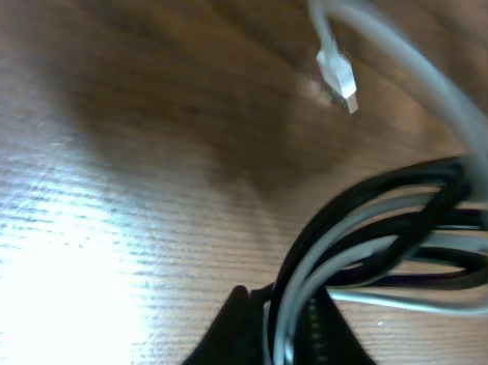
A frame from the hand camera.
how wide the metal-tipped plug is? [centimetres] Number only.
1

Along its longest axis, how long is the metal-tipped plug? [centimetres] Number only.
3

